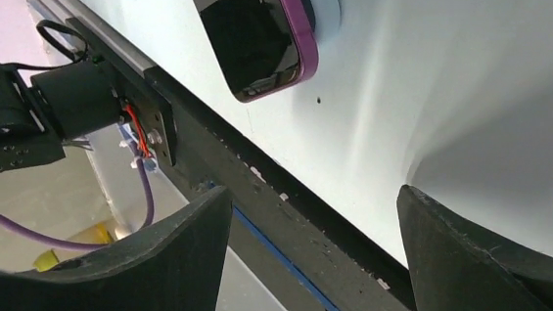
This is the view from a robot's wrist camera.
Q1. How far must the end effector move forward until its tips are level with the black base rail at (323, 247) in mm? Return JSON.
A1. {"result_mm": 13}

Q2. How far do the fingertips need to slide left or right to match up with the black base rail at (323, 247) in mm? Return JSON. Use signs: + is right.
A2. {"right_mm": 8}

